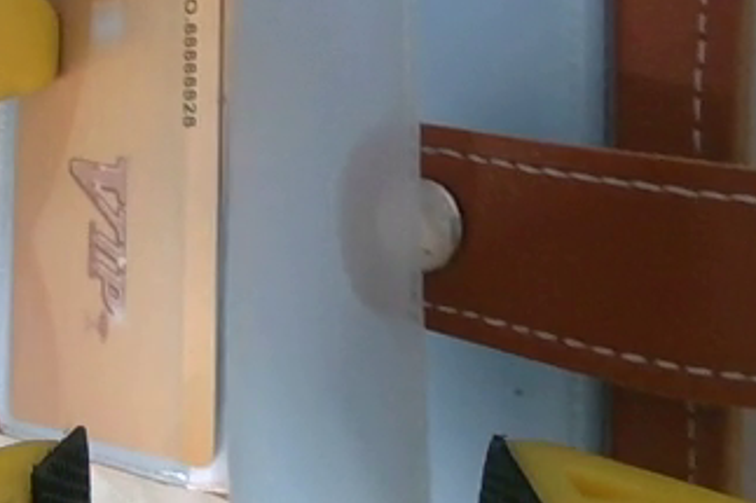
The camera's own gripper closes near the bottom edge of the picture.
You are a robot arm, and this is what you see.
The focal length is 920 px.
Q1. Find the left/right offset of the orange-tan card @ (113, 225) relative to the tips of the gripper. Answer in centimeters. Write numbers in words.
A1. left: three centimetres

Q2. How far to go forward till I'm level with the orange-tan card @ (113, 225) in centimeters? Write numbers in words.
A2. eight centimetres

